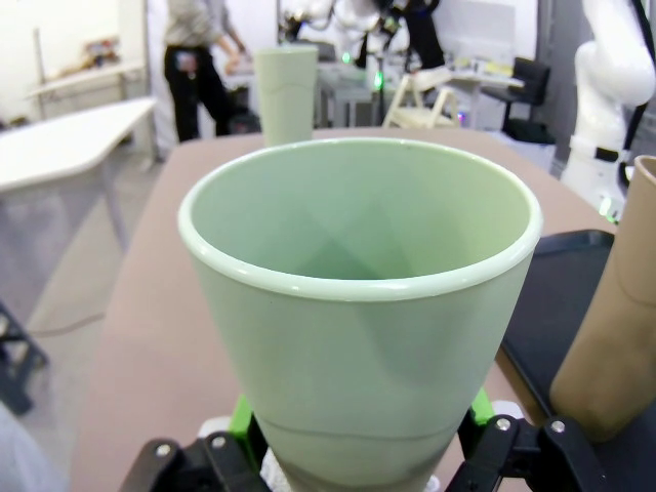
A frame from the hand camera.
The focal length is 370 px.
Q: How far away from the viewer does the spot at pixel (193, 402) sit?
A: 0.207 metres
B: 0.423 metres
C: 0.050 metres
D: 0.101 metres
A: A
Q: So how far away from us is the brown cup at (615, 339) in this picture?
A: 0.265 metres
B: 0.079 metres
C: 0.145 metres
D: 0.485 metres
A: C
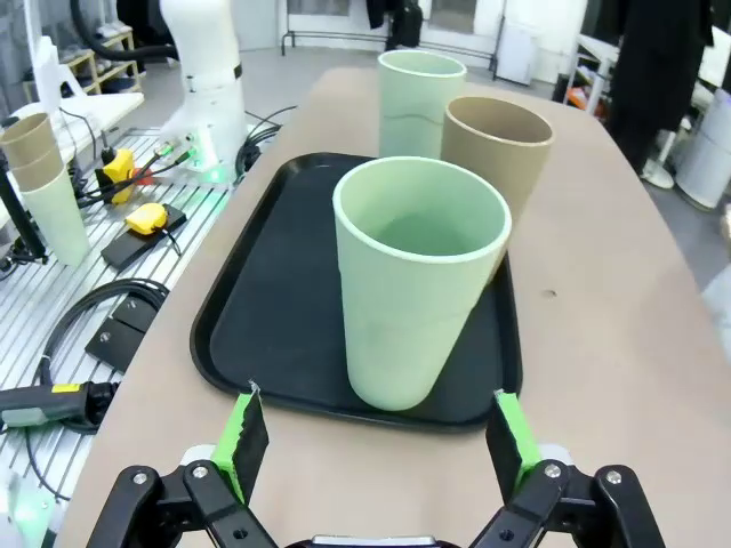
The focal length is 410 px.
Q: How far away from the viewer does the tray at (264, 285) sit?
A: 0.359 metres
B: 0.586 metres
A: A
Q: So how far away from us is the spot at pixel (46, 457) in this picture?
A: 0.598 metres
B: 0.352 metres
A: B
